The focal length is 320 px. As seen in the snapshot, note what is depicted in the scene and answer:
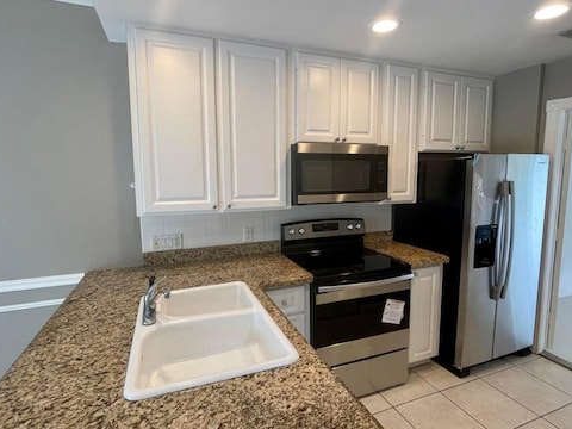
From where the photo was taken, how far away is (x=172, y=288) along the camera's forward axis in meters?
1.71

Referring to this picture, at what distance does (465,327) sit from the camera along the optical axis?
2425 millimetres

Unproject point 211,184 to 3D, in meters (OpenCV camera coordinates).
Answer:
(-0.47, -0.19, 2.01)

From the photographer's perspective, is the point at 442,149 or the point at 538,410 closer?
the point at 538,410

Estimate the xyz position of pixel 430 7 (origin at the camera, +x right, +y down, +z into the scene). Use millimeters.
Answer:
(731, -1048, 1651)

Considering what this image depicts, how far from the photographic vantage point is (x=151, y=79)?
1.80 meters

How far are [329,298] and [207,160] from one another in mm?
1146

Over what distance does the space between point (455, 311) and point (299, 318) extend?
4.19ft

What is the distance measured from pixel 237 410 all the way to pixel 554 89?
3151mm

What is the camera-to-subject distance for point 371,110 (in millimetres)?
2379

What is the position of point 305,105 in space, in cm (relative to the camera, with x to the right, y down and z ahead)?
(13, -74, 218)

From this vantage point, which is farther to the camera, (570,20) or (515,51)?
(515,51)

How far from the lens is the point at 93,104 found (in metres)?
1.98

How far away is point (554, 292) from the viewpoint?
2.72 meters

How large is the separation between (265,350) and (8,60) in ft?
6.98

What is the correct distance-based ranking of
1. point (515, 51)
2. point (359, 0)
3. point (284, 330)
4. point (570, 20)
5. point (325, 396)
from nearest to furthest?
point (325, 396) → point (284, 330) → point (359, 0) → point (570, 20) → point (515, 51)

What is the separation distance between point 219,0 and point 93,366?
1637 mm

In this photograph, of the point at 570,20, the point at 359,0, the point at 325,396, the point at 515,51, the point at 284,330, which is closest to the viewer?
the point at 325,396

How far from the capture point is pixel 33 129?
1886 mm

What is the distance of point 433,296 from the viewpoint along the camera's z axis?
2.44 meters

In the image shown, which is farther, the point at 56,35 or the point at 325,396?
the point at 56,35

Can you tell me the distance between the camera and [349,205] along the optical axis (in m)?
2.79

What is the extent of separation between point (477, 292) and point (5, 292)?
3.16 metres
